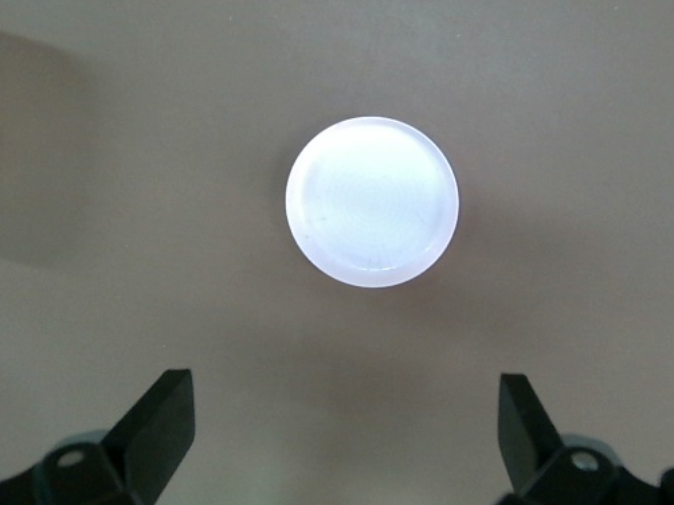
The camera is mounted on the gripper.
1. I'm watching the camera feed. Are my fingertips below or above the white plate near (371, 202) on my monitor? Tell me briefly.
The fingertips appear below the white plate near (371, 202) in the photo.
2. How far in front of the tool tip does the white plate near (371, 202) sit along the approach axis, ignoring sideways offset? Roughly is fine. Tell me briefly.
Something like 40 centimetres.
